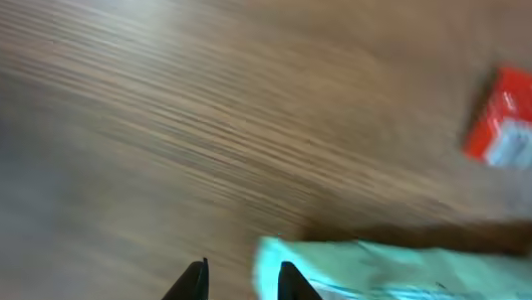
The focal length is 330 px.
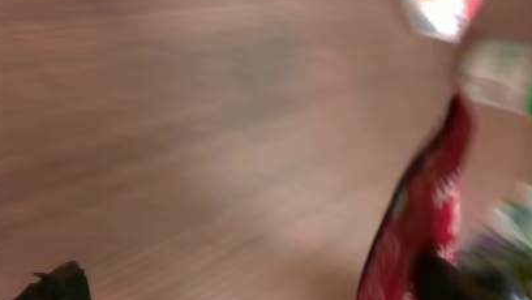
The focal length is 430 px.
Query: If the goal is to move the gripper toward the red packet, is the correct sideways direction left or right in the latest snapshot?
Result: Right
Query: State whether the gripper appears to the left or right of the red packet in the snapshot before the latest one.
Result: Left
